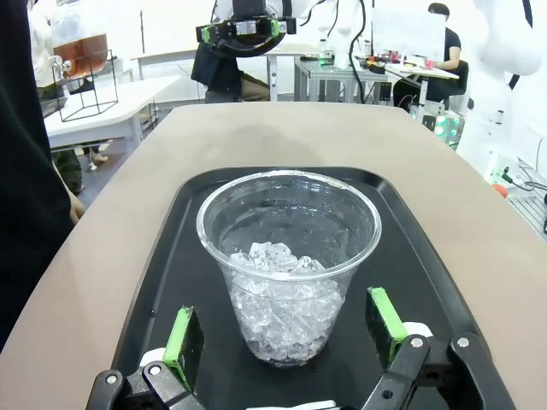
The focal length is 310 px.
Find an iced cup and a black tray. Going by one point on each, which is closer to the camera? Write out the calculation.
Iced cup: at (295, 213), depth ≈ 19.8 cm
Black tray: at (183, 275), depth ≈ 26.3 cm
Comparison: 19.8 < 26.3
Closer to the camera: iced cup
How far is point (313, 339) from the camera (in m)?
0.177
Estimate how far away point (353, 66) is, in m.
2.012
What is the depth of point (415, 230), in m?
0.302
